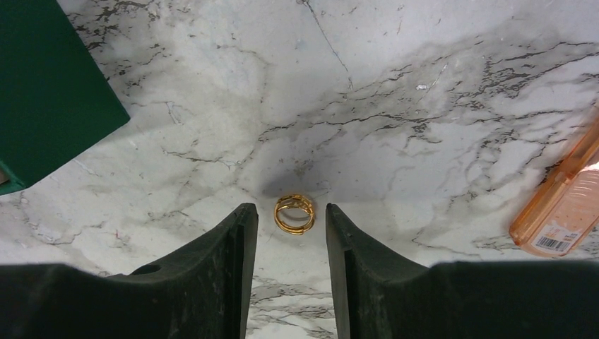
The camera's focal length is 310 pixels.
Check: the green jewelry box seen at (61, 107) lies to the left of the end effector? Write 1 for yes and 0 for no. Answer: 1
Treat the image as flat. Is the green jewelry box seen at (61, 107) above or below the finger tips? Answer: above
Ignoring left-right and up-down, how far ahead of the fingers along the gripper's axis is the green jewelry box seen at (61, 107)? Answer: approximately 0.01 m
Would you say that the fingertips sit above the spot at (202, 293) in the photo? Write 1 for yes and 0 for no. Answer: 1
